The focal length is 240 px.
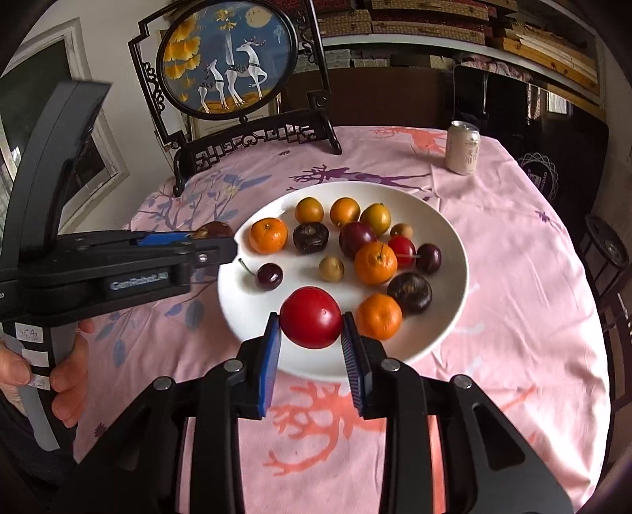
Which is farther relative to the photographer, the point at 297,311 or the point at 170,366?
the point at 170,366

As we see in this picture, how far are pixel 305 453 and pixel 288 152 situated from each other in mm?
543

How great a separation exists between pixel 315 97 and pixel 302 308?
1.644 ft

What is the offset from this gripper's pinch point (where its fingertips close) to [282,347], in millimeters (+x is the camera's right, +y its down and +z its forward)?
(-28, 41, 72)

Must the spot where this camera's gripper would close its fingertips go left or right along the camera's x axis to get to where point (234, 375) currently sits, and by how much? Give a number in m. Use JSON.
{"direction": "left", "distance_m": 0.027}

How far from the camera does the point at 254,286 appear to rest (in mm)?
254

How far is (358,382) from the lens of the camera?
73 millimetres

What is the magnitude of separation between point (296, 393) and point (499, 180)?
46.4 centimetres

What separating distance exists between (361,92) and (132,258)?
117.9 centimetres

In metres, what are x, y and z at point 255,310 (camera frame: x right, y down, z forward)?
(-0.057, 0.051, 0.232)

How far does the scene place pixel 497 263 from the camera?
8.82 inches

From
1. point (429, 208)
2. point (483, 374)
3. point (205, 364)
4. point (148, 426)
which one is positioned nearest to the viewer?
point (148, 426)

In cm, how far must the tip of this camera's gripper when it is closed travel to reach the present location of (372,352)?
4.9

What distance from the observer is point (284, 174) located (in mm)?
432

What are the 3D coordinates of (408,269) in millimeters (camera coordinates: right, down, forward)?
(100, 12, 241)

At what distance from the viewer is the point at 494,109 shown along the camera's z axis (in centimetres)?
145.6

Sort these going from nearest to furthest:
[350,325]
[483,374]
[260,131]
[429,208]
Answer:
[350,325]
[483,374]
[429,208]
[260,131]

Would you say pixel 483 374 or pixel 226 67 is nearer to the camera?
pixel 483 374

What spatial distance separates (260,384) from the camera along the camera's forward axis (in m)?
0.07

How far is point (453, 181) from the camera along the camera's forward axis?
34.8 centimetres

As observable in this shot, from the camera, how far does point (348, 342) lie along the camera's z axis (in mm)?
98

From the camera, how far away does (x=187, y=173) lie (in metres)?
0.52

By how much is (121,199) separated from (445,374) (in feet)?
4.82

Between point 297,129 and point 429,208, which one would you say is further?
point 297,129

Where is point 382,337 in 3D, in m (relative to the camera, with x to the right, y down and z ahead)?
(0.056, 0.063, 0.181)

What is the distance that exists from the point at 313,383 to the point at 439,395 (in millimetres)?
140

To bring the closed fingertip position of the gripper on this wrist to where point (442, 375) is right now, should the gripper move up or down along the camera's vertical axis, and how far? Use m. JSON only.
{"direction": "down", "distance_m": 0.061}
